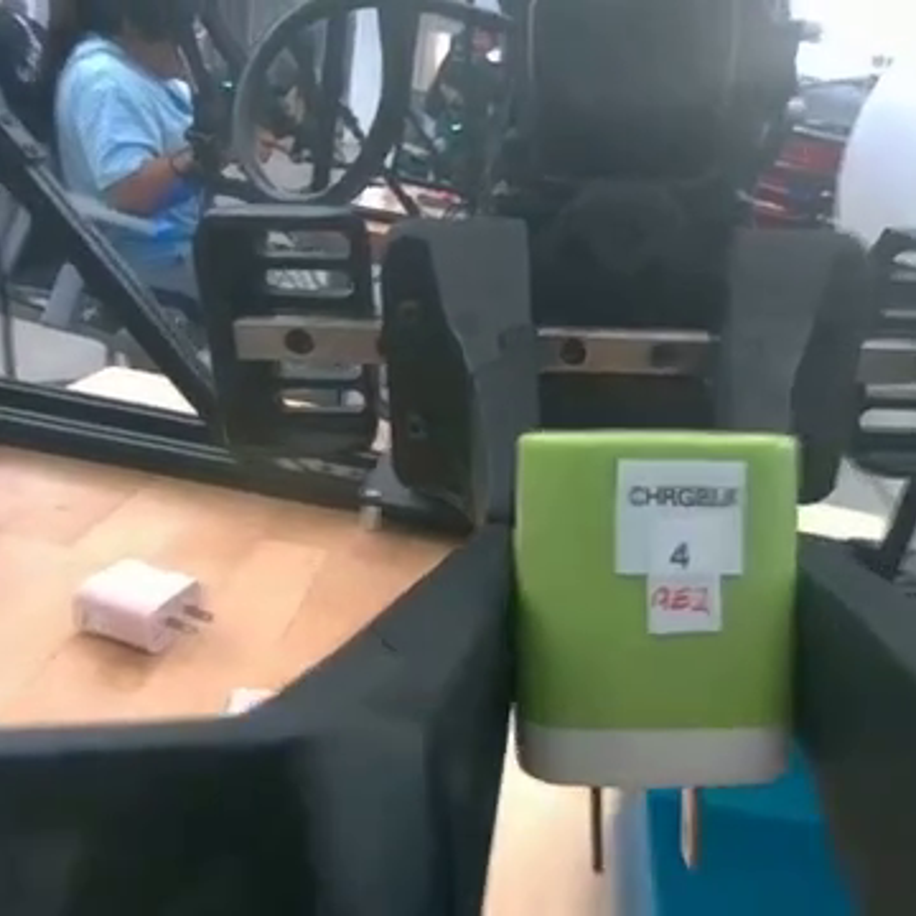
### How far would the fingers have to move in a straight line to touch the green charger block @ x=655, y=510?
0.02m

